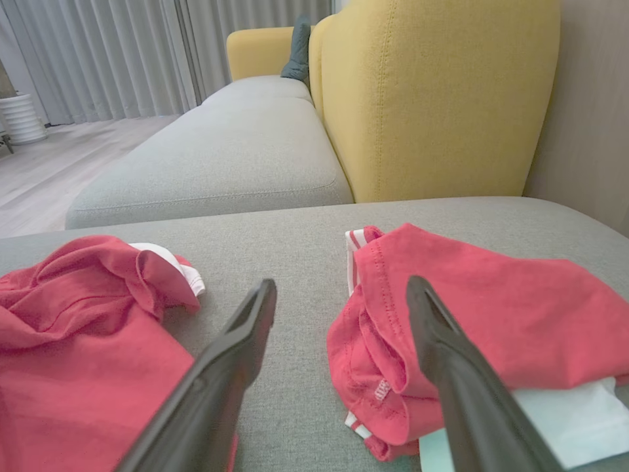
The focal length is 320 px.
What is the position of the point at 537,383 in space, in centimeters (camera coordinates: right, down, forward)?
(12.4, 8.2, 16.3)

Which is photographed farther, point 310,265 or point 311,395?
point 310,265

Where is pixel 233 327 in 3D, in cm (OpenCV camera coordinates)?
(-2.2, 2.5, 8.7)

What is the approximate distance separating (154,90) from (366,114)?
365.2cm

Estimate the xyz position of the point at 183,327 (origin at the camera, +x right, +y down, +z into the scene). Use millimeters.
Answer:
(-99, 69, 245)

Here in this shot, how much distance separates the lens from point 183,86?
3.485 metres

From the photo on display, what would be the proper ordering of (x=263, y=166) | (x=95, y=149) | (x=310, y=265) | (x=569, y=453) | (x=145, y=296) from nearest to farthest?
(x=569, y=453)
(x=145, y=296)
(x=310, y=265)
(x=263, y=166)
(x=95, y=149)

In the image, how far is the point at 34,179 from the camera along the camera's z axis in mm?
1976

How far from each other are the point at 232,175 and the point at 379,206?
33.0cm

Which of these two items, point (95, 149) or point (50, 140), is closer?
point (95, 149)

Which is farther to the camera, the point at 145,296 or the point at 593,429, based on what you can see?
the point at 145,296

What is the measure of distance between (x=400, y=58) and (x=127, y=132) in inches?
121.53

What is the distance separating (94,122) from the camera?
3542mm

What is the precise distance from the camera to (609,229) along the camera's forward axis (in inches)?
14.59

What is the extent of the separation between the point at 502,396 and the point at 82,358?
0.775ft

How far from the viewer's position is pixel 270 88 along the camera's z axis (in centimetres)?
191.0

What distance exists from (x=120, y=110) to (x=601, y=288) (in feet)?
13.977

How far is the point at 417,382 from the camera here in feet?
0.463

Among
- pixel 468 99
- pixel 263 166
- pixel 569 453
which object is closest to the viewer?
pixel 569 453

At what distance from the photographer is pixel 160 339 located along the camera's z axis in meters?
0.201

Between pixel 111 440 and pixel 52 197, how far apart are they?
1929mm

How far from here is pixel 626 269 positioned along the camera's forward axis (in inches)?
11.27

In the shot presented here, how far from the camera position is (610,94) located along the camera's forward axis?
0.422 m
